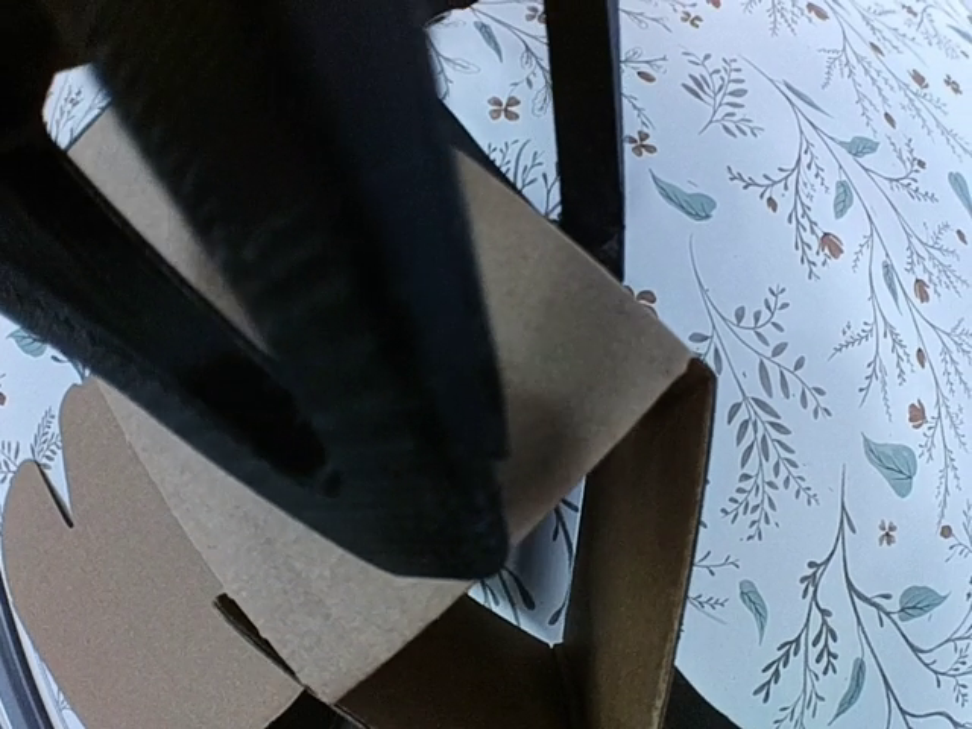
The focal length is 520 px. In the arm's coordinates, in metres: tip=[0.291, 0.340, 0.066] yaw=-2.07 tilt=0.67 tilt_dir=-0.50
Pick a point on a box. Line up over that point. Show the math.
Box: pixel (176, 600)
Spot straight below the gripper: (494, 579)
Offset right in the image ≈ -0.105 m
Offset up in the image ≈ -0.013 m
Image right, in the arm's axes = (cos(yaw), sin(yaw)) = (cos(-2.07), sin(-2.07)) = (-0.479, -0.878)
Image up, in the arm's axes = (-sin(yaw), cos(yaw)) = (0.878, -0.479)
Move = offset right × image right + offset up × image up = -0.105 × (-0.479, -0.878) + (-0.013) × (0.878, -0.479) = (0.039, 0.098) m
Goal = tip + move = (0.291, 0.340) + (0.039, 0.098) = (0.330, 0.438) m
Length of the move = √(0.039² + 0.098²) = 0.105 m
Lined up already (within 0.02 m)? 0.105 ≥ 0.02, so no
